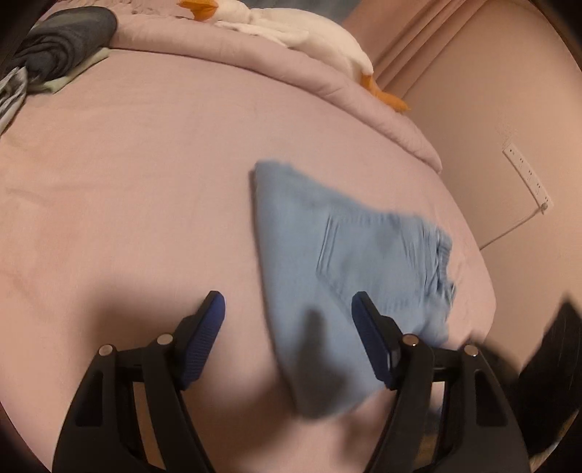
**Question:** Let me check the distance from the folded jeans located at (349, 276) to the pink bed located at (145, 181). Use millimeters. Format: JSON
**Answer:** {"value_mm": 172}

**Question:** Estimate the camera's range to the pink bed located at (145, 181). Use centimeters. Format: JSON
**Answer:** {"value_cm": 14}

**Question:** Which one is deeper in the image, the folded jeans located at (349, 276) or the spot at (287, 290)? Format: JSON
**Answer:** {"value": "folded jeans located at (349, 276)"}

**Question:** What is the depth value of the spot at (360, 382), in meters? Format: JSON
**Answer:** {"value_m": 0.13}

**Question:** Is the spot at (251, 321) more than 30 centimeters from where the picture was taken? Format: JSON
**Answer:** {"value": false}

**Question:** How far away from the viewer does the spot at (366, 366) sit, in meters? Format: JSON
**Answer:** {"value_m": 0.14}

